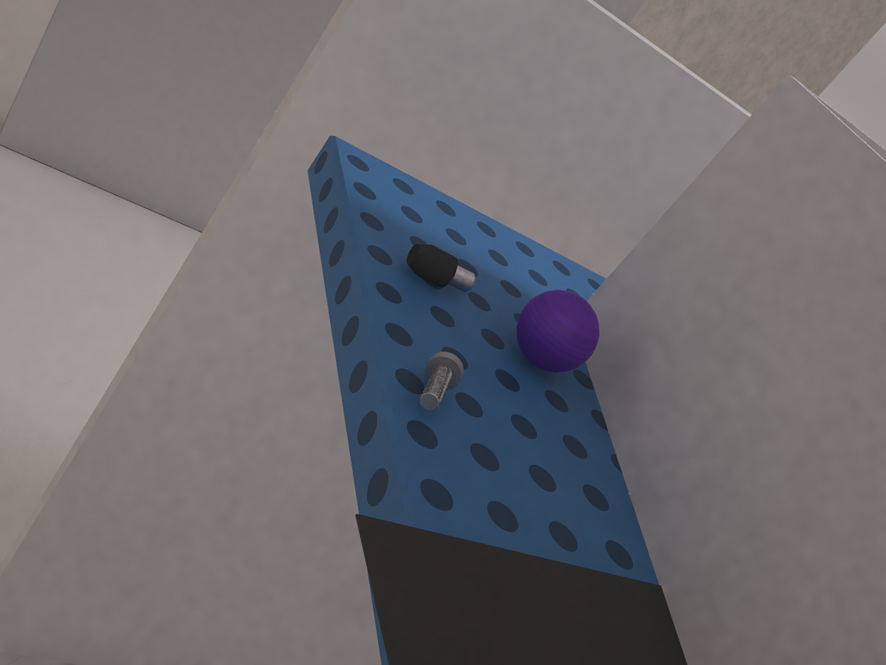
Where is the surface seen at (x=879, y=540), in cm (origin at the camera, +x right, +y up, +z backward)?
(13.9, -6.6, -29.7)

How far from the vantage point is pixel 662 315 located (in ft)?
1.49

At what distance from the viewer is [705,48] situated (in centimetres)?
445.9

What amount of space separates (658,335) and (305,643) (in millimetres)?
626

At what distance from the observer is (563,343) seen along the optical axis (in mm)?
431

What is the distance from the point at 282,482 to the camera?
78.4 centimetres

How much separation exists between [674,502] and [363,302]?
15.6cm

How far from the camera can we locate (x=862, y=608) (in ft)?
0.96

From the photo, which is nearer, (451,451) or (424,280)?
(451,451)

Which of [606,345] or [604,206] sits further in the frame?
[604,206]

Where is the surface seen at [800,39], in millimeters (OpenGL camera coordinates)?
(1813, 1483, -4715)

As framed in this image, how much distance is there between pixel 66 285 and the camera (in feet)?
4.21

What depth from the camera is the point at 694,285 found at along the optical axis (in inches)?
17.46

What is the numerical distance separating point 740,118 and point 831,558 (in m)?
0.41

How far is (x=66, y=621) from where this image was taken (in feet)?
2.77

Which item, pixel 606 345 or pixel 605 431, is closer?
pixel 605 431

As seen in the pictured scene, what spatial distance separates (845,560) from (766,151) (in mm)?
212

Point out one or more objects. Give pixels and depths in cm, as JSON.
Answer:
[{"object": "ball", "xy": [557, 331], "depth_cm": 43.0}, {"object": "plug", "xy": [439, 267], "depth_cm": 44.3}]
